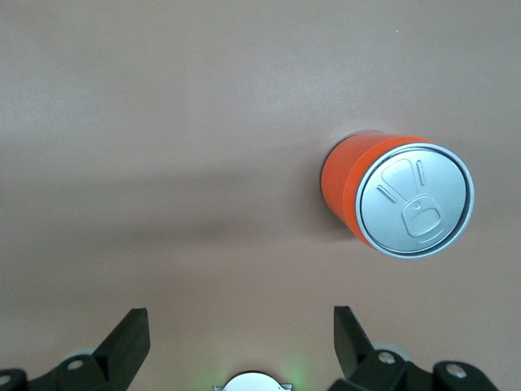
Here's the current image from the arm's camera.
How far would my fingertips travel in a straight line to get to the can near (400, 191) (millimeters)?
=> Around 334 mm.
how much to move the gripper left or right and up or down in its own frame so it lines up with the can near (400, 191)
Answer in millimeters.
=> Right 200 mm, up 37 mm.
